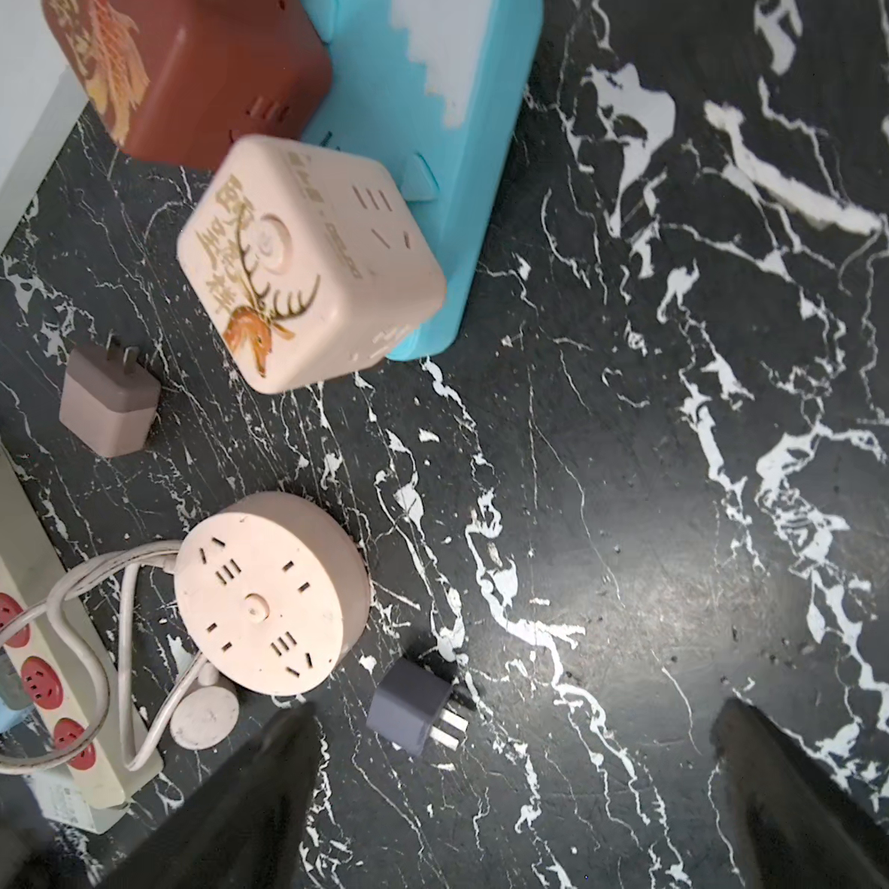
> How much should the hand move in the plane normal to the approach direction to point right at the red cube?
left by 0.097 meters, then up by 0.115 meters
> From the fingertips, how far forward (along the gripper axis) is the red cube?
~0.119 meters
